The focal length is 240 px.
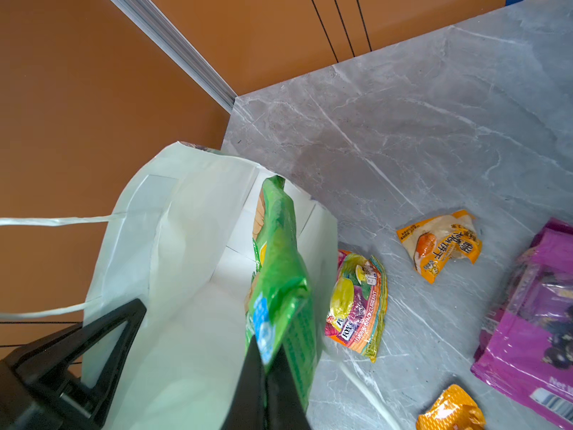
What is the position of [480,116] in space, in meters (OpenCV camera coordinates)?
(0.275, -0.131, 0.367)

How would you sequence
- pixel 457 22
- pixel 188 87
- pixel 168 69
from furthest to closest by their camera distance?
pixel 188 87 → pixel 168 69 → pixel 457 22

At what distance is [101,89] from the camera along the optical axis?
46.2 centimetres

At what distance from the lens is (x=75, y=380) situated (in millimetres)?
154

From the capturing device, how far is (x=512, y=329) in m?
0.24

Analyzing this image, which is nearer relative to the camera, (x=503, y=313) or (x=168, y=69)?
(x=503, y=313)

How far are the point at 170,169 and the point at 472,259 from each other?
33.0 cm

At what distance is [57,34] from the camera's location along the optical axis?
40.0cm

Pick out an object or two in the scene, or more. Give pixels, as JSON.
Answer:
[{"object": "chips", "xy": [280, 261]}, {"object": "bag", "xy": [183, 230]}]

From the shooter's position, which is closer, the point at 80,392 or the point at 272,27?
the point at 80,392

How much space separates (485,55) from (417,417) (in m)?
0.48

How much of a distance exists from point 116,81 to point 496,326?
2.339ft

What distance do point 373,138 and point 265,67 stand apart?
36.3 centimetres

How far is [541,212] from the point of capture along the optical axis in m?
0.30

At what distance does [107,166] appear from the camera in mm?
479

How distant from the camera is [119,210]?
176 mm

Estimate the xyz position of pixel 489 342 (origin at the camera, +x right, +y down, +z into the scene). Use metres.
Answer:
(0.187, 0.111, 0.244)

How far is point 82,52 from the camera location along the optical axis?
0.43 m
